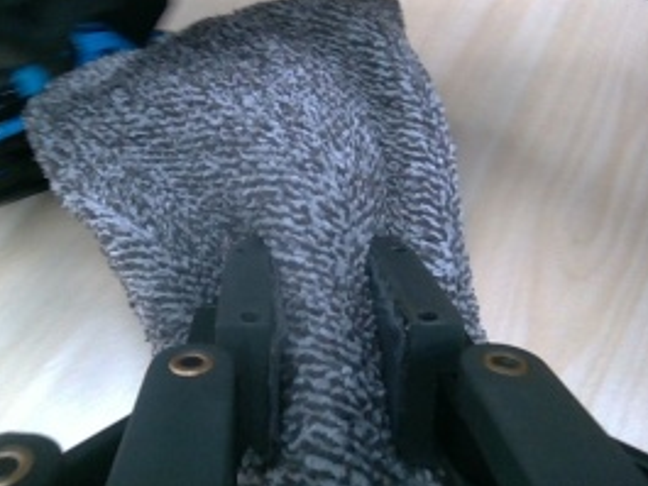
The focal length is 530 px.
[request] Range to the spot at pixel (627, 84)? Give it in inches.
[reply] The camera is 8.7in from the spot at pixel (627, 84).
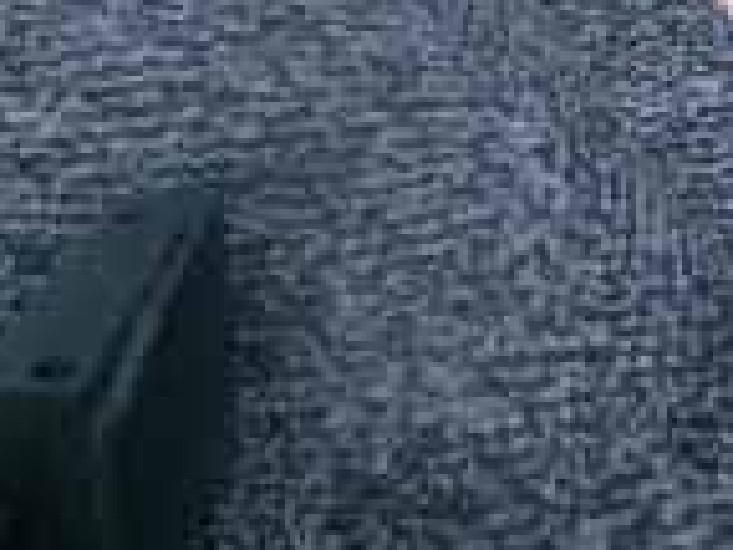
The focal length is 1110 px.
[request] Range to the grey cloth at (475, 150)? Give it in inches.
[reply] The camera is 3.8in from the grey cloth at (475, 150).
